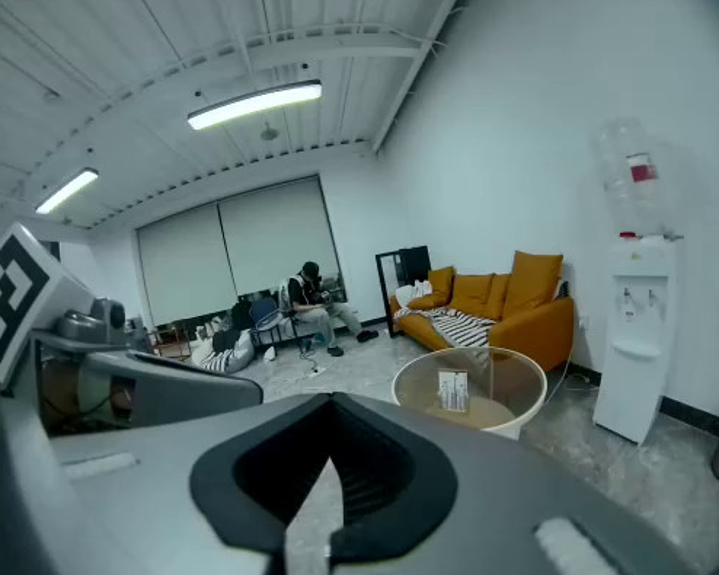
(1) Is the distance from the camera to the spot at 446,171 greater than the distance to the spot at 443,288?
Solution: No.
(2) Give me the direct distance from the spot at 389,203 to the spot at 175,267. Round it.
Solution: Around 3.6 m, point to point.
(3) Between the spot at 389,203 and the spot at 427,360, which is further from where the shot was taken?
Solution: That's the spot at 389,203.
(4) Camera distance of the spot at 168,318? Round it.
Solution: The spot at 168,318 sits about 2.8 m away.
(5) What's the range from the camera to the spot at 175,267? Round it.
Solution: 2.8 m.
